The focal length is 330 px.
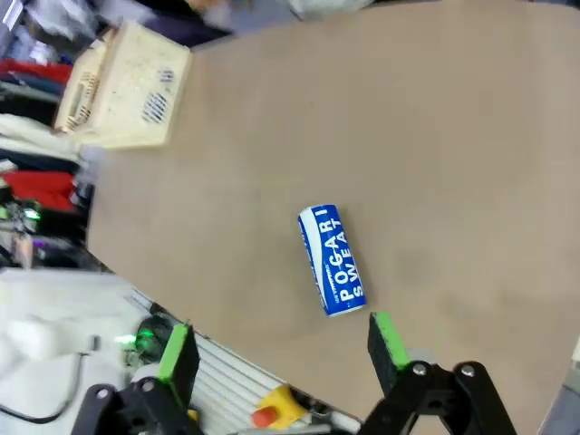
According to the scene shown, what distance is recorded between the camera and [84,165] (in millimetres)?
1695

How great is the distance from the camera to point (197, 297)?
1.882 ft

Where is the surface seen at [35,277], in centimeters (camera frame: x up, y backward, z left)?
(-31.9, -152.6, 153.4)

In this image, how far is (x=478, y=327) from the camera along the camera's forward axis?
30.8 centimetres

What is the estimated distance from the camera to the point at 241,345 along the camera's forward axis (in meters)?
0.500

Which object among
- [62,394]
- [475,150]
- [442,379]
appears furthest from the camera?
[62,394]

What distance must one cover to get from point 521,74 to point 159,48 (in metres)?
0.684

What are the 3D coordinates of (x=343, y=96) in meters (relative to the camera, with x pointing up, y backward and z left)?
(0.184, -0.441, -0.077)

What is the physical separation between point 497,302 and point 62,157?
2.045m

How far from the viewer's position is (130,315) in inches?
35.79

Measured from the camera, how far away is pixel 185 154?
64.6 cm

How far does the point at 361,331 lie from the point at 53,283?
1.971m

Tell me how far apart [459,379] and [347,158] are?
0.367m

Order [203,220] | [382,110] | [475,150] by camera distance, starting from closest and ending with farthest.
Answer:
[475,150]
[382,110]
[203,220]

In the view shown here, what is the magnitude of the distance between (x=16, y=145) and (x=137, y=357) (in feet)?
4.670

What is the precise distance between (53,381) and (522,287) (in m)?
2.043

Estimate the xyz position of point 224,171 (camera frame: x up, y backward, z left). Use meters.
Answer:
(0.094, -0.567, 0.117)

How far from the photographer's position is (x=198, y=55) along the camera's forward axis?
680 mm

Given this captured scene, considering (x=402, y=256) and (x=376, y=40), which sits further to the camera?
(x=376, y=40)

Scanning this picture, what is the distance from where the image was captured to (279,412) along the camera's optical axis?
1.745 ft

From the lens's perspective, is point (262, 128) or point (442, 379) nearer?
point (442, 379)

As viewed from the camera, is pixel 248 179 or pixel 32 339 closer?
pixel 248 179

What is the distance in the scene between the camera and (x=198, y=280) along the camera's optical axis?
22.63 inches
